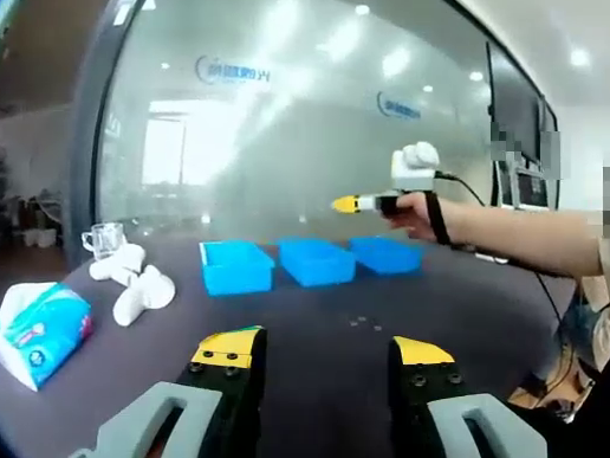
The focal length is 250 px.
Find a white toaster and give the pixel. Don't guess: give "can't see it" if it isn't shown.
can't see it
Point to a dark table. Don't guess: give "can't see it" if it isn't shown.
318,366
